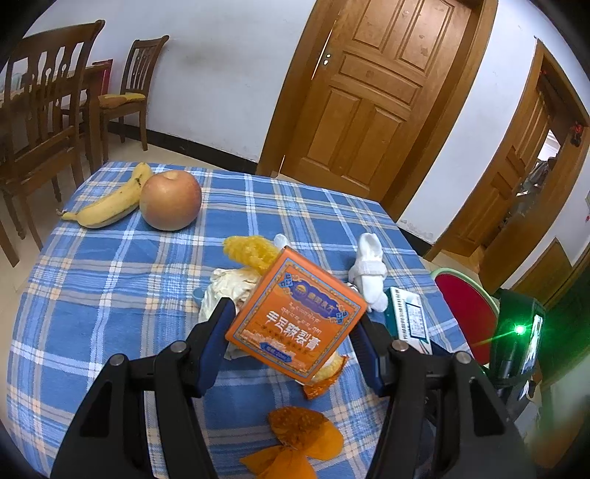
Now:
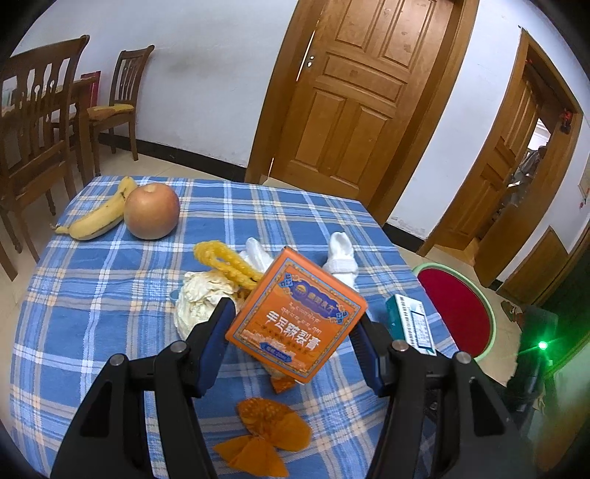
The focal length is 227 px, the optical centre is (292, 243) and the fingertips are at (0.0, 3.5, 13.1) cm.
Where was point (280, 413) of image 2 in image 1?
[316, 422]
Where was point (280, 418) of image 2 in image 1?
[315, 427]
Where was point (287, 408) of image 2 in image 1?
[322, 417]
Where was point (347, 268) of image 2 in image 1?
[376, 270]
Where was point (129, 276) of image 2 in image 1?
[144, 271]
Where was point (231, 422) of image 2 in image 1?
[261, 431]
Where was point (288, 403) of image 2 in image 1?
[321, 411]
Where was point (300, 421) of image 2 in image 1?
[333, 429]
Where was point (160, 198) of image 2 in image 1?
[182, 187]
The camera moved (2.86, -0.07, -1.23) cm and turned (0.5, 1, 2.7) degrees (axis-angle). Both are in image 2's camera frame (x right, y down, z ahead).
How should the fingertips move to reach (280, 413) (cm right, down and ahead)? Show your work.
Same point in image 1: (316, 422)
Lens distortion: too large to triangulate
Depth by eye ~ 13.0 cm
Right of the camera ~ -0.8 cm
Down from the camera ~ 12.3 cm
From the fingertips = (right, down, depth) - fingertips = (-0.8, 12.3, 13.0) - (0.0, 3.5, 13.1) = (-0.8, 8.8, -0.1) cm
Would the fingertips close on that exact spot? no
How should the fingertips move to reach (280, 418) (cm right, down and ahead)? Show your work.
Same point in image 1: (315, 427)
Lens distortion: too large to triangulate
Depth by eye ~ 12.7 cm
Right of the camera ~ -0.9 cm
Down from the camera ~ 12.5 cm
From the fingertips = (right, down, depth) - fingertips = (-0.9, 12.5, 12.7) - (0.0, 3.5, 13.1) = (-0.9, 9.0, -0.4) cm
Would the fingertips close on that exact spot? no
